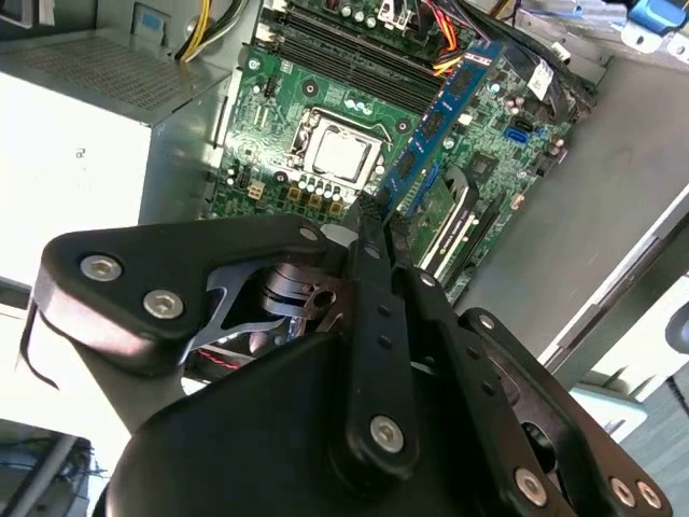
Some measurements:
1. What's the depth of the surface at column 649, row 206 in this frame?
The surface at column 649, row 206 sits about 23.5 centimetres away.
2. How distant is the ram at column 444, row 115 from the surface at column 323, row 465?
Straight line: 12.7 centimetres.
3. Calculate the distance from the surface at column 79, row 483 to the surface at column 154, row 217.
Roughly 222.3 centimetres in a straight line.
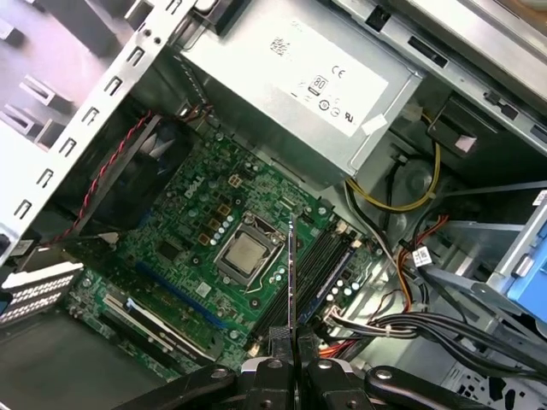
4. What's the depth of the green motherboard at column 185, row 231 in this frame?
The green motherboard at column 185, row 231 sits about 35.0 centimetres away.
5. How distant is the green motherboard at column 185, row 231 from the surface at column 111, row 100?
Straight line: 17.6 centimetres.
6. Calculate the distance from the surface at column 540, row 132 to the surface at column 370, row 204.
Roughly 17.1 centimetres in a straight line.
